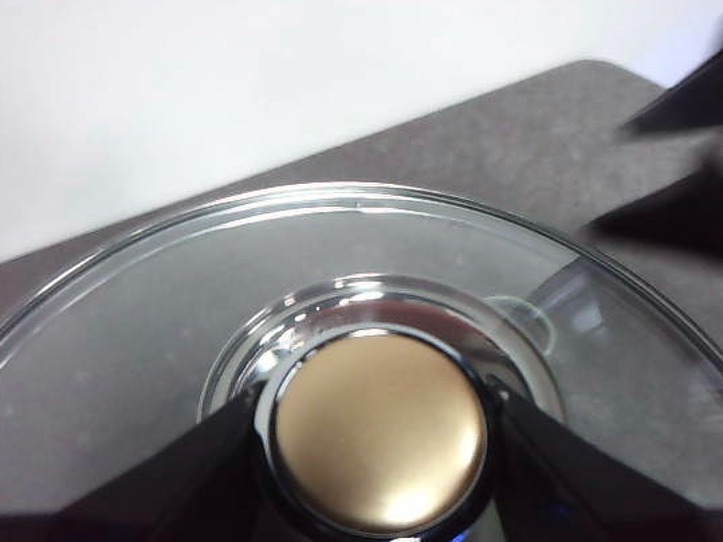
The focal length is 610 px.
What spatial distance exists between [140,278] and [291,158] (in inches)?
26.31

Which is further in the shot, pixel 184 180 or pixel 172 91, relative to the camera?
pixel 184 180

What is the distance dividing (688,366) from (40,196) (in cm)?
68.3

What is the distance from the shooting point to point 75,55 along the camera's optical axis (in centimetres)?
62.3

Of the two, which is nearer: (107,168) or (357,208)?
(357,208)

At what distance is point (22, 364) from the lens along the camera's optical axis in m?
0.196

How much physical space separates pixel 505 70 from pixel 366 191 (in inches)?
34.89

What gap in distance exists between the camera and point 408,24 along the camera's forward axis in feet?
2.784

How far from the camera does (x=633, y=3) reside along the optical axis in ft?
3.648

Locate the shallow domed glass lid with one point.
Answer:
(138, 342)

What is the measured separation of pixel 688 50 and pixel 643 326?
1.352 metres

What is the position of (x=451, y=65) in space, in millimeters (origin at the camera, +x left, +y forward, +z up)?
(-139, 943, 319)

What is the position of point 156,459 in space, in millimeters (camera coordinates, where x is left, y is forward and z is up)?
(31, 93, -29)

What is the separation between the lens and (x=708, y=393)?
0.177 metres

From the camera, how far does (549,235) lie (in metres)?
0.213

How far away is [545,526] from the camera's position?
3.86 inches

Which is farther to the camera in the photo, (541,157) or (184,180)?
(541,157)

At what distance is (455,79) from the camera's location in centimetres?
96.7
